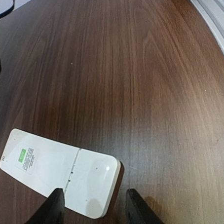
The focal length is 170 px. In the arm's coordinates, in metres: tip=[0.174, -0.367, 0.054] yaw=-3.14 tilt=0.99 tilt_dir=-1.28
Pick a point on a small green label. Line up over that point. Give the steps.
Small green label: pixel (21, 155)
Where the gripper would land: (113, 195)
Offset right in the picture ≈ -0.103 m
Offset up in the picture ≈ 0.039 m
Picture right, in the arm's axes = (cos(yaw), sin(yaw)) = (cos(-3.14), sin(-3.14)) = (-1.000, -0.002)
Picture up, in the arm's axes = (-sin(yaw), cos(yaw)) = (0.002, -1.000)
Move = offset right · picture right + offset up · picture up = -0.103 · (-1.000, -0.002) + 0.039 · (0.002, -1.000) = (0.103, -0.039) m
Goal = tip + move = (0.174, -0.367) + (0.103, -0.039) = (0.277, -0.406) m
Distance to move = √(0.103² + (-0.039)²) = 0.110 m
Lined up to begin with (within 0.02 m)? 0.110 ≥ 0.02, so no
